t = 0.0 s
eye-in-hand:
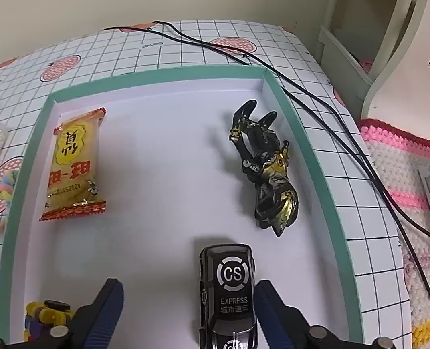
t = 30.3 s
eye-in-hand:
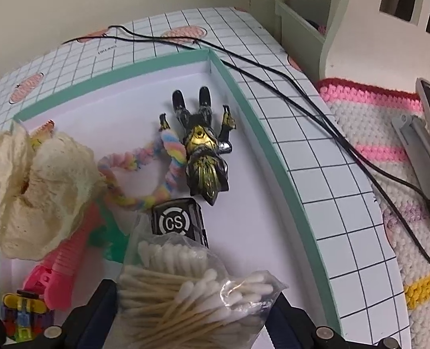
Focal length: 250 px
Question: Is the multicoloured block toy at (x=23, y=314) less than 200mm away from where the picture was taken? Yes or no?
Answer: Yes.

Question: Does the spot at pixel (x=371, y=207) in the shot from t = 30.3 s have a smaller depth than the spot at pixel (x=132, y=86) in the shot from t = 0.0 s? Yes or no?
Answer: Yes.

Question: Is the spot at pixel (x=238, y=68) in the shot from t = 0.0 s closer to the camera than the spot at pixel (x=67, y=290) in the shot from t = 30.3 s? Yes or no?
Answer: No.

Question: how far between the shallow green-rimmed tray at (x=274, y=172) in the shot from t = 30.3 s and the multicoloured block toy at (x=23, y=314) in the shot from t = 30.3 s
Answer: Roughly 193mm.

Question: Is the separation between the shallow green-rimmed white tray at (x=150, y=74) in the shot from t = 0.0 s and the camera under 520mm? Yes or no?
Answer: Yes.

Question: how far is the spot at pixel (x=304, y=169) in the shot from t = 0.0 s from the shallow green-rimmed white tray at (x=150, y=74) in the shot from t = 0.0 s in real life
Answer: Roughly 171mm.

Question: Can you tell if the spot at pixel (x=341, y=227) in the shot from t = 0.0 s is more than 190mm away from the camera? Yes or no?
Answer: No.

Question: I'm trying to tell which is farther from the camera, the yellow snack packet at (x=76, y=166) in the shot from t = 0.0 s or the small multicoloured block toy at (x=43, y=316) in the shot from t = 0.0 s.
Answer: The yellow snack packet.

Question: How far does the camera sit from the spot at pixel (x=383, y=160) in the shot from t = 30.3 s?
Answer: Roughly 212mm.

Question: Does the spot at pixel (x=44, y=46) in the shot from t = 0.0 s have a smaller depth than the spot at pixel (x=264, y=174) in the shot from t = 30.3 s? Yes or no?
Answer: No.

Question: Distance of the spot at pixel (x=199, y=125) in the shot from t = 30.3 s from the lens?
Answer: Roughly 173mm.

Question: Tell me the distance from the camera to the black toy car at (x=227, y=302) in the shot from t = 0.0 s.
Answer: Roughly 115mm.

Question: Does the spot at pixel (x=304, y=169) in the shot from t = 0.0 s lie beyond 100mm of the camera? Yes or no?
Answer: Yes.

